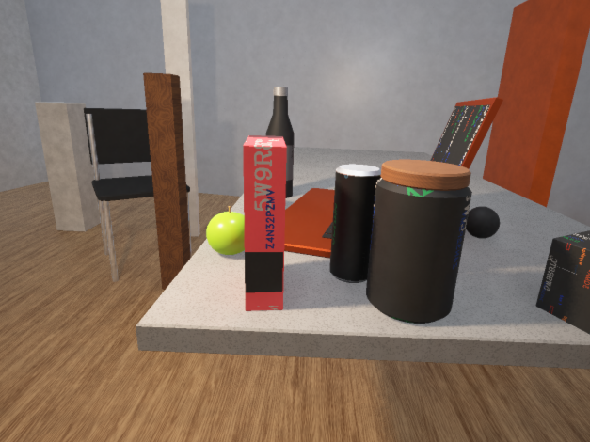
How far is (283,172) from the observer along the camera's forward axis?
31.3 cm

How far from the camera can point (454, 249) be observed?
1.037 ft

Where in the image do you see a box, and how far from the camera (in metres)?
(264, 221), 0.326 metres

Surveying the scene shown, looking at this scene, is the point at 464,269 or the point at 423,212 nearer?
the point at 423,212

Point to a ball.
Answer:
(483,222)

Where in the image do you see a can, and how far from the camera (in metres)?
(353, 221), 0.386 metres

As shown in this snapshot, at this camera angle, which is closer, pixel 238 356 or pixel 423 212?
pixel 423 212

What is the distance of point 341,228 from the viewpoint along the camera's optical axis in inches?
15.58

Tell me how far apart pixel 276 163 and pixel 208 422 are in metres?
1.040

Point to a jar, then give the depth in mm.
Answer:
[417,239], 308 mm

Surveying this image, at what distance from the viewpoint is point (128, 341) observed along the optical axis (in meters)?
1.428

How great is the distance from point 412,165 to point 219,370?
1180mm

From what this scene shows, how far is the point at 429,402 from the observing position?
1.152 metres

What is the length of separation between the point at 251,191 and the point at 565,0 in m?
1.610

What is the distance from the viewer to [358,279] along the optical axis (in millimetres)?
408

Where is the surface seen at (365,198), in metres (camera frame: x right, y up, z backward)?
(0.077, 0.024, -0.377)

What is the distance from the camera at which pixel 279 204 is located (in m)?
0.322

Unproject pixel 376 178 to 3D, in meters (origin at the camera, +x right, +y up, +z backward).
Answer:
(0.089, 0.047, -0.374)

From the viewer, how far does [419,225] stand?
11.96 inches

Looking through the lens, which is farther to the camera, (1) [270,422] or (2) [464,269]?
(1) [270,422]

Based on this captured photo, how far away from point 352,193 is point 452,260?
0.397ft
